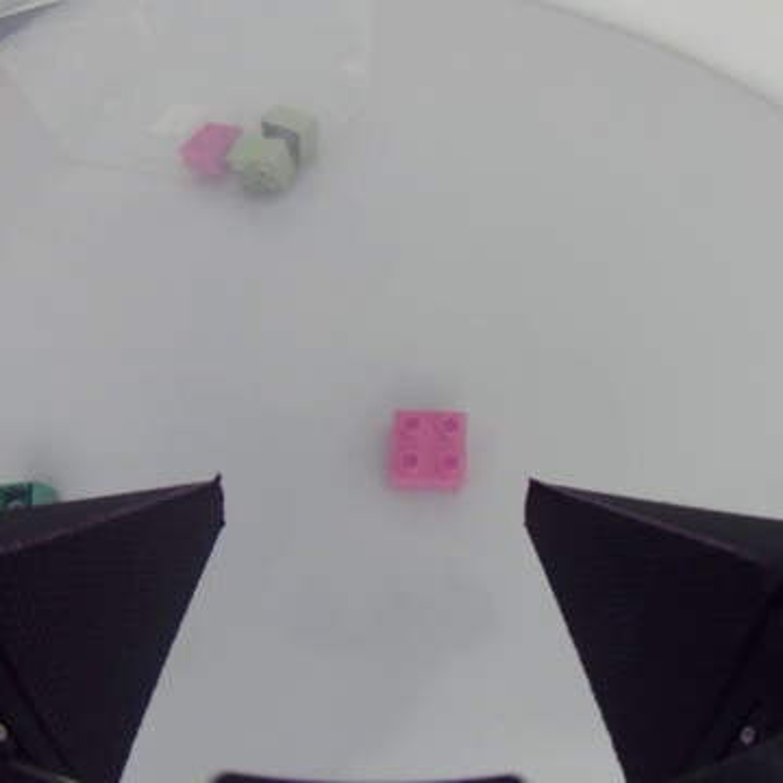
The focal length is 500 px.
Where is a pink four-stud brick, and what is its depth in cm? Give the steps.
Position in the image: (427, 433)
Edges: (428, 412), (428, 488)
Size in the image = 488 − 412 = 76 px
True size ≈ 3.2 cm
Depth = focal length × true size ÷ size in the image = 500 × 3.2 ÷ 76 = 21.1 cm
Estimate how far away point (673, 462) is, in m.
0.213
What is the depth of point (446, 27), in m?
0.409
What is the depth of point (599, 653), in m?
0.069
